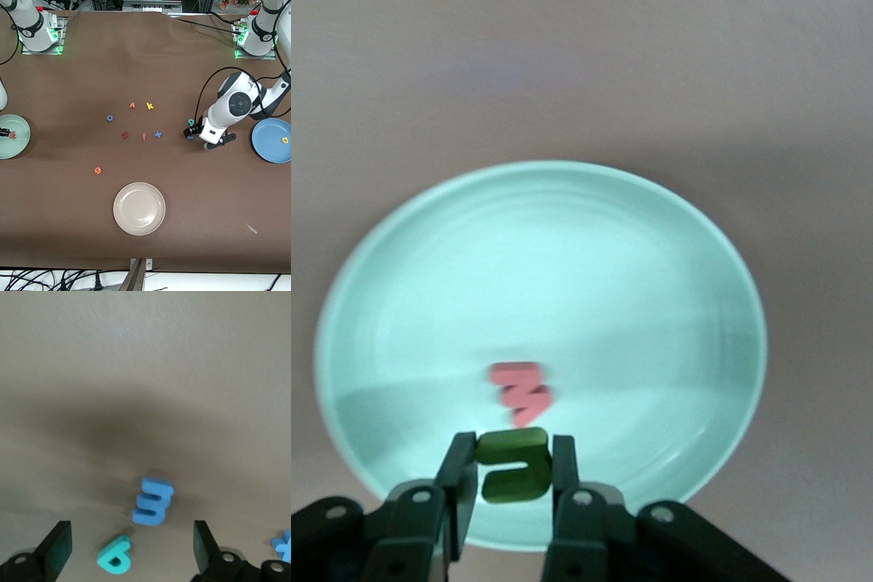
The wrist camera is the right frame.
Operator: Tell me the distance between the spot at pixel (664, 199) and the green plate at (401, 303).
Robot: Roughly 12.2 cm.
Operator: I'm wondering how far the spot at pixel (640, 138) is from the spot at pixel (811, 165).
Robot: Just about 8.0 cm.
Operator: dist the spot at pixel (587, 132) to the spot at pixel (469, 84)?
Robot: The distance is about 5.2 cm.
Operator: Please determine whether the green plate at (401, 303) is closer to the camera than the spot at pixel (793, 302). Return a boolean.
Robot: true
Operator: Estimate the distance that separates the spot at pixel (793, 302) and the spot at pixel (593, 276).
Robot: The distance is about 10.5 cm.
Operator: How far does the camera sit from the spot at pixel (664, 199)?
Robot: Its depth is about 19.2 cm.
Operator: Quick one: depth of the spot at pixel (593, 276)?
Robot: Around 21.5 cm.
